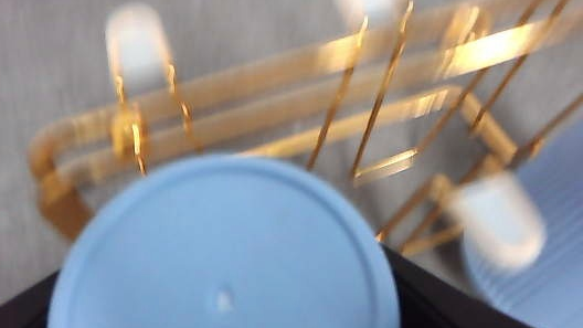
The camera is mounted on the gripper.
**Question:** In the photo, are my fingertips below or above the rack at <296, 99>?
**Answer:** In the photo, the fingertips are below the rack at <296, 99>.

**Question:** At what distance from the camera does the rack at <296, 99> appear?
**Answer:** It's about 34.1 centimetres away.

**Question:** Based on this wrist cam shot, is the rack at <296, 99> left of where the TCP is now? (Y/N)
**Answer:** N

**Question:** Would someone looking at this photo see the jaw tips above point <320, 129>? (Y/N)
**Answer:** N.

